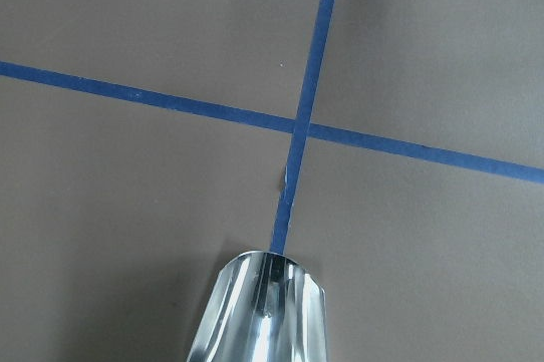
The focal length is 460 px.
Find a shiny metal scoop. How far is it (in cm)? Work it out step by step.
Position in the image: (261, 330)
Endpoints: (203, 316), (324, 316)
Size in the image = 324 - 203 = 121 px
Actual size ≈ 8.2 cm
Depth = focal length × actual size / size in the image = 460 × 8.2 / 121 = 31.2 cm
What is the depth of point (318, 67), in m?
0.331
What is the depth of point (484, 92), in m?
0.328
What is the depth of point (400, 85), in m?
0.329
